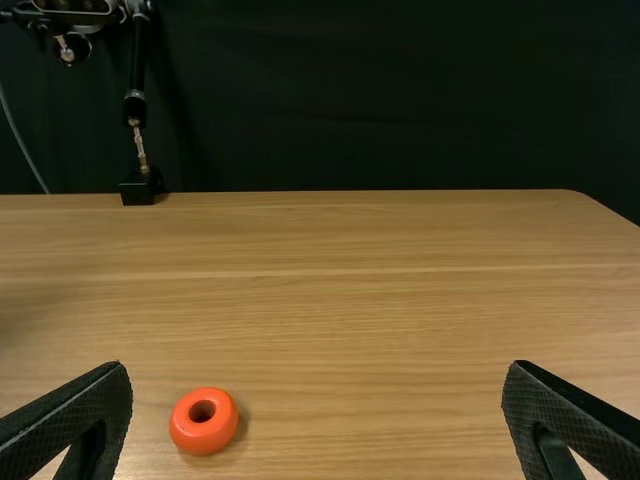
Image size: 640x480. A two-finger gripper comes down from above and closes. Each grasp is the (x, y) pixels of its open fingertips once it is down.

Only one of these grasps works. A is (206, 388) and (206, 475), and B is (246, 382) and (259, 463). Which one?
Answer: A

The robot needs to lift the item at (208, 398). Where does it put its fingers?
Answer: [[154, 446], [253, 411]]

